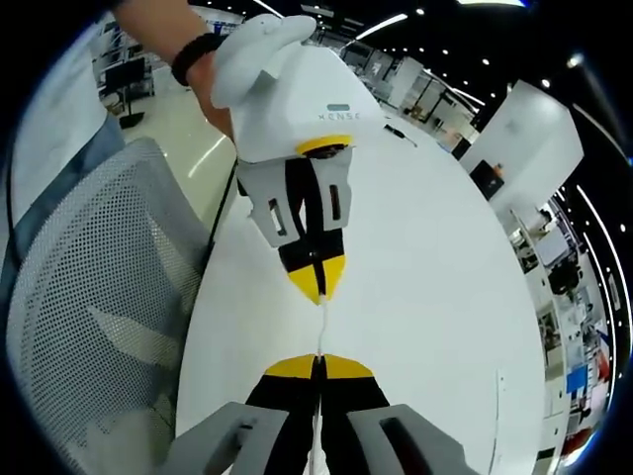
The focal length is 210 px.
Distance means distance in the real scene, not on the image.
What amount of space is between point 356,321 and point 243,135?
0.774 feet

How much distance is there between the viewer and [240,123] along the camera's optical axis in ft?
0.274

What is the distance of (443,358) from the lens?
0.842ft

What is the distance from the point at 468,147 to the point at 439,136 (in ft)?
10.153

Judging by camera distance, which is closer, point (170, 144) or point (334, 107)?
point (334, 107)

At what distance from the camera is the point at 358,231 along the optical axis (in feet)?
1.127

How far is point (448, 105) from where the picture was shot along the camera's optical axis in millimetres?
3564

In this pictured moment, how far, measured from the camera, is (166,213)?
176mm

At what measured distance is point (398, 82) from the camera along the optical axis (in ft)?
11.798

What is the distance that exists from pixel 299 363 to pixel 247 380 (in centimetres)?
12.9

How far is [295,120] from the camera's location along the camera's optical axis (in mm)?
74

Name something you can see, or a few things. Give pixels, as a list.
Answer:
- black band [193, 54]
- grey mesh chair [89, 297]
- thin pale strip [324, 317]

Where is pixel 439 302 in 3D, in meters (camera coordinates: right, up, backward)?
(0.217, -0.093, -0.320)

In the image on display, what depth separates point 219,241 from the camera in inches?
9.72

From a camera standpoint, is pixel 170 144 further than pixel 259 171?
Yes

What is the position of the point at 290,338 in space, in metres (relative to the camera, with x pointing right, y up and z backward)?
(-0.031, -0.097, -0.213)

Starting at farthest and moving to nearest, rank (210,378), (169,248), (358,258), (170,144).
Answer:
(170,144)
(358,258)
(169,248)
(210,378)

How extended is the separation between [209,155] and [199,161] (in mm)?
123
